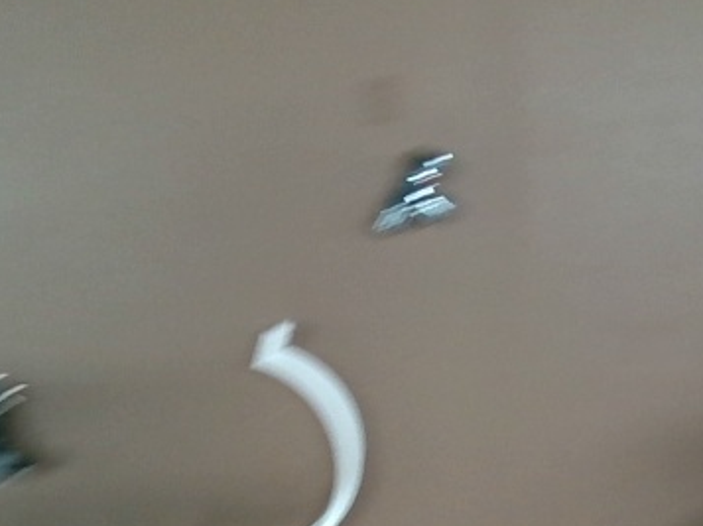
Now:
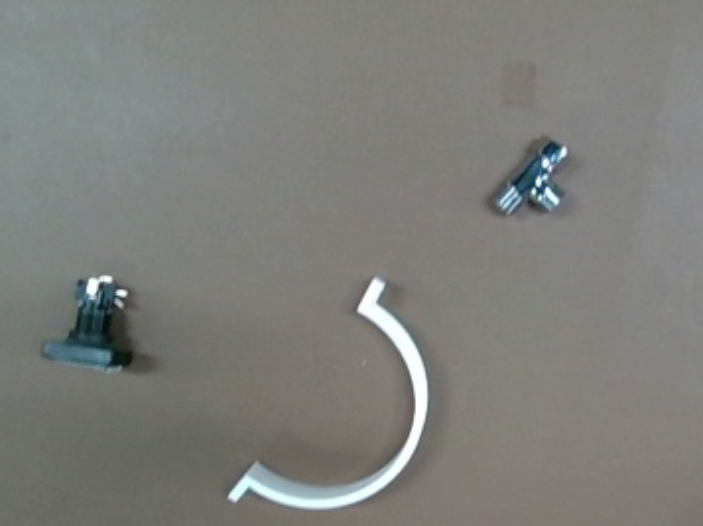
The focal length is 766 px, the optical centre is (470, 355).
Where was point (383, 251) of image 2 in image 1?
[275, 295]
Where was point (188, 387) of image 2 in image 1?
[101, 477]
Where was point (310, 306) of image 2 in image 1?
[212, 367]
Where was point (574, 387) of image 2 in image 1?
[498, 390]
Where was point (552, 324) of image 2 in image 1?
[463, 332]
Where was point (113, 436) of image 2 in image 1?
out of view
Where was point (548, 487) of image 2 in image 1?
[494, 494]
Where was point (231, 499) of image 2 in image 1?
out of view
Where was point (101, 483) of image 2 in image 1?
out of view
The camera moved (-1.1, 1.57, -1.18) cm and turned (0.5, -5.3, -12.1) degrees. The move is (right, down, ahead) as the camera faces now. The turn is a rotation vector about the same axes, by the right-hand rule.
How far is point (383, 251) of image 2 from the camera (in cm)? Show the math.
Same point in image 1: (275, 295)
Lens distortion: small
Without the rotation = (275, 295) rotated by (-0.5, 5.3, 12.1) degrees = (364, 271)
Parallax in y = 271 - 251 = 20 px
Pixels from centre = 271 - 355 = -84 px
Depth = (focal length * move down - pixels from centre * move ahead) / parallax = (766 * 1.57 - (-84) * (-1.18)) / 20 = (1202.62 - 99.12) / 20 = 1103.5 / 20 = 55.2 cm
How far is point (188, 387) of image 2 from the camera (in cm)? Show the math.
Same point in image 1: (101, 477)
Lens distortion: small
Without the rotation = (101, 477) rotated by (-0.5, 5.3, 12.1) degrees = (167, 409)
Parallax in y = 409 - 387 = 22 px
Pixels from centre = 409 - 355 = 54 px
Depth = (focal length * move down - pixels from centre * move ahead) / parallax = (766 * 1.57 - 54 * (-1.18)) / 22 = (1202.62 - (-63.72)) / 22 = 1266.34 / 22 = 57.6 cm
